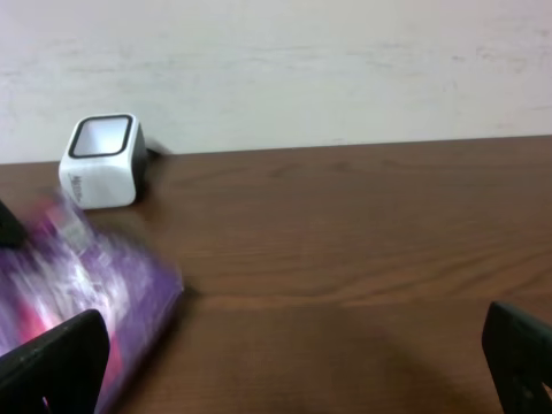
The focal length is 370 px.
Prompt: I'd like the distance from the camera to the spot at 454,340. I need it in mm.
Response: 280 mm.

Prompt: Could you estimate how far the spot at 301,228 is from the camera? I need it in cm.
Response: 41.8 cm.

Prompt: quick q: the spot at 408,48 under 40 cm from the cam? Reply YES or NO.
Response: NO.

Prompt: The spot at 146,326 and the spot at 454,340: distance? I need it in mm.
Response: 229 mm.

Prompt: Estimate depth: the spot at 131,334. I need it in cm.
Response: 25.0 cm.

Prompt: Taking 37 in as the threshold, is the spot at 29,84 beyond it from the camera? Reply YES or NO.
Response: NO.

